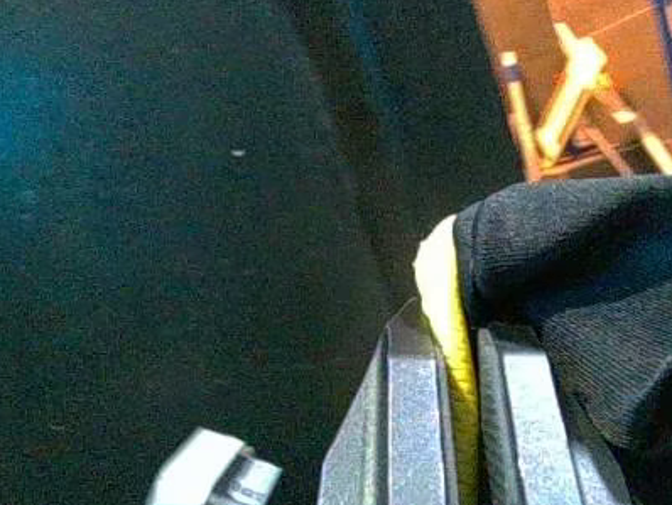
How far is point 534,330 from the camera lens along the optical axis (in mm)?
92

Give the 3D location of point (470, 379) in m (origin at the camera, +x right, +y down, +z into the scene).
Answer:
(0.017, 0.016, 0.087)

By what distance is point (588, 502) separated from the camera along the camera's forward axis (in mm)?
69

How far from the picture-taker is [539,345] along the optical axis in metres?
0.09

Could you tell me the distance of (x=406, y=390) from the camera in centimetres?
8.0

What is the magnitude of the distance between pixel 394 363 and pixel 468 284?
0.02 metres

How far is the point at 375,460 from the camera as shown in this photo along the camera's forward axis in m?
0.07

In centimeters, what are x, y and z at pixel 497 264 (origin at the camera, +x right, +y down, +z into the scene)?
(2.1, 0.2, 9.0)

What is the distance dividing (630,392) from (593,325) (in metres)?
0.01

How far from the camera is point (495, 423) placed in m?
0.08

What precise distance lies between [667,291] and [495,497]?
37mm

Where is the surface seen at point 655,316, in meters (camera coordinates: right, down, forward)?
(0.041, 0.008, 0.086)

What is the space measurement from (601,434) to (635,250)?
2.6 cm

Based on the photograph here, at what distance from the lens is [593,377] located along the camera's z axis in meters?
0.08

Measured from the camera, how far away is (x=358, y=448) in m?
0.08

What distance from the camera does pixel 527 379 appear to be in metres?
0.08

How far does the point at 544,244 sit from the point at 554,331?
0.01 meters

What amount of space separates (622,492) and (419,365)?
0.03 meters
